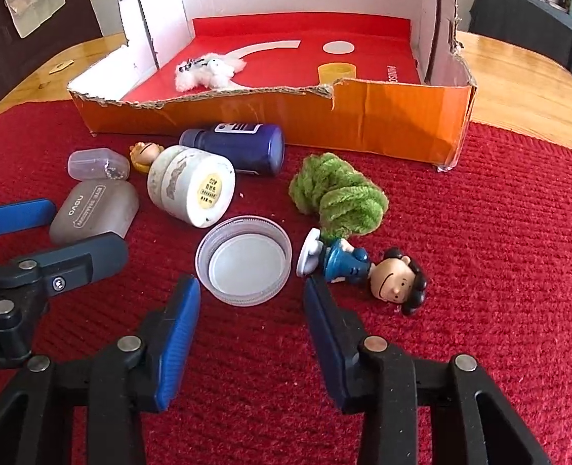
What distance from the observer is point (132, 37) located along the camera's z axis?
23.2 cm

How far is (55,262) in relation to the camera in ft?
0.293

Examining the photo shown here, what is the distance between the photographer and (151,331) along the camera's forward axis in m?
0.078

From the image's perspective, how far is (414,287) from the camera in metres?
0.110

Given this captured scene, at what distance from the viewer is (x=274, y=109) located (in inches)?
5.87

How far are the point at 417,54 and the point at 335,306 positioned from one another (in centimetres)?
27.4

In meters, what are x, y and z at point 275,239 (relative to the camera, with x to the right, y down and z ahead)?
(-0.005, 0.003, 0.140)

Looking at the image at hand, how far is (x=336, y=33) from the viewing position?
0.288 m

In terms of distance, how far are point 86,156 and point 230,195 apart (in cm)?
9.1

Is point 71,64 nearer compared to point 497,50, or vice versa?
point 497,50

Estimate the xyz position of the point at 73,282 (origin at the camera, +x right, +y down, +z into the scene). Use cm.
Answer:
(-7.8, 2.1, 9.6)

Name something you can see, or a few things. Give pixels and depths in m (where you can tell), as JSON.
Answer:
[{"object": "clear capsule case", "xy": [97, 165]}, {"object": "purple bottle", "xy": [241, 145], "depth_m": 0.154}, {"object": "black-haired figurine", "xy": [374, 274], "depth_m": 0.116}, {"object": "white upturned lid", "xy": [244, 264], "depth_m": 0.136}, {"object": "cream jar", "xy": [191, 185], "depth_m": 0.129}, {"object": "red mat", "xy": [505, 286], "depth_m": 0.121}]

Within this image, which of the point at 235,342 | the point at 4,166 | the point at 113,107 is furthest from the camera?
the point at 4,166

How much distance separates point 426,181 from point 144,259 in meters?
0.157

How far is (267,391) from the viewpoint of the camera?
106 millimetres

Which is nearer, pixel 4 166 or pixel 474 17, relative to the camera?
pixel 4 166

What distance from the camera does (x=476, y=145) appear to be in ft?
0.582

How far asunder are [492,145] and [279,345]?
19.1cm
